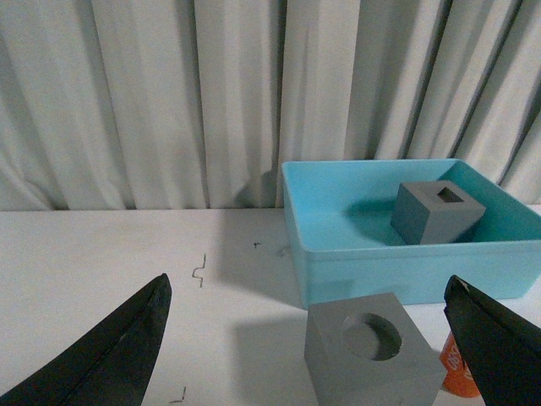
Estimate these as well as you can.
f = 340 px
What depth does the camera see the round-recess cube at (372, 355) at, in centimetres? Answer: 29.1
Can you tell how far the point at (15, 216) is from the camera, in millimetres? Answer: 598
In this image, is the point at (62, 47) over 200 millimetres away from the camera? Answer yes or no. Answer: yes
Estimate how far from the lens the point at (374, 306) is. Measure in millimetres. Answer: 321
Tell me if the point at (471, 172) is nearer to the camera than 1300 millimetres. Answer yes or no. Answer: yes
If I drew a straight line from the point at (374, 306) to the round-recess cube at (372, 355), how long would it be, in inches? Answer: 1.8
